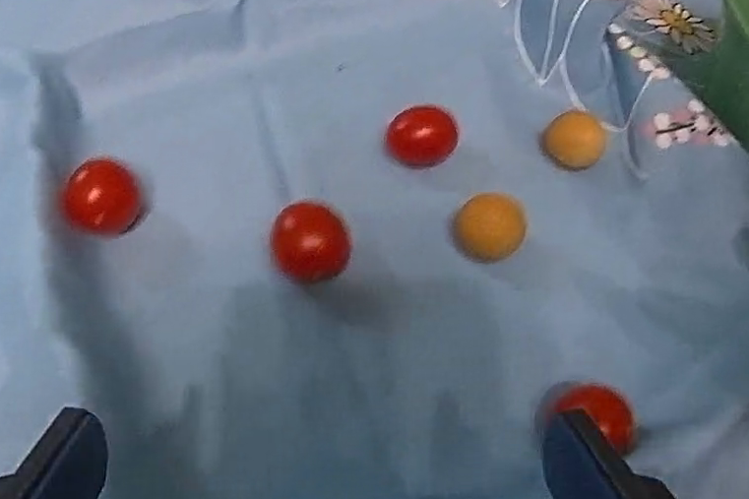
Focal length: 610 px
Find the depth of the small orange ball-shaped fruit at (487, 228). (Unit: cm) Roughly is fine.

approx. 21 cm

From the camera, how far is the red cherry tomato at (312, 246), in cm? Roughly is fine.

approx. 21 cm

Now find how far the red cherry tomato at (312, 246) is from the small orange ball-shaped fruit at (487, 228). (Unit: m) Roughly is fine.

approx. 0.06 m

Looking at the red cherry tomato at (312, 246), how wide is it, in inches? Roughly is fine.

approx. 1 in

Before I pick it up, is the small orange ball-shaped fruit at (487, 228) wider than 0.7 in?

yes

